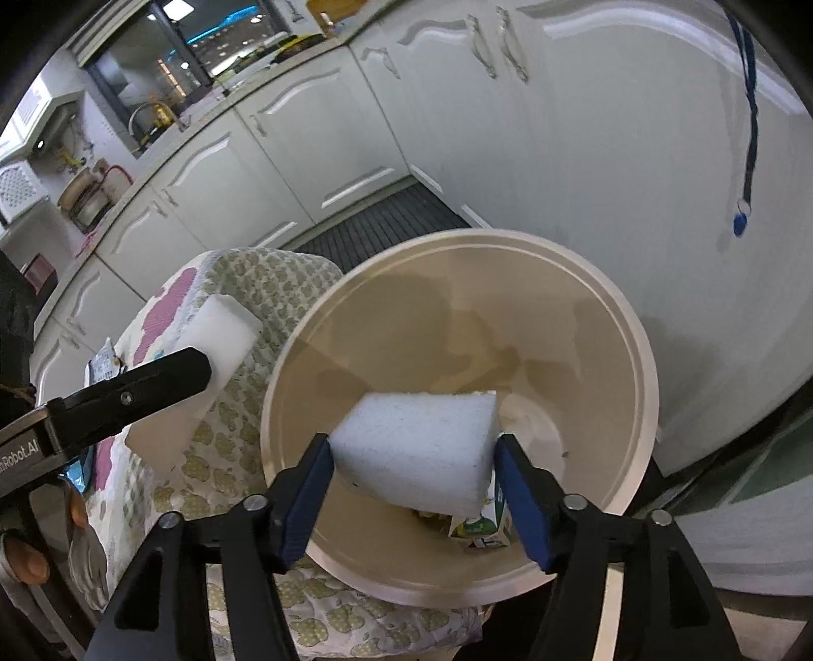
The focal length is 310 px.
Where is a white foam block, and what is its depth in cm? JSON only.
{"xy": [419, 450], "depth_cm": 10.2}
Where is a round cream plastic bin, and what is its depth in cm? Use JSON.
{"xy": [461, 310], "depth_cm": 30.7}
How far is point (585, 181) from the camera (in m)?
0.284
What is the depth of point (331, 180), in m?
1.101
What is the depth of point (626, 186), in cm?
22.3
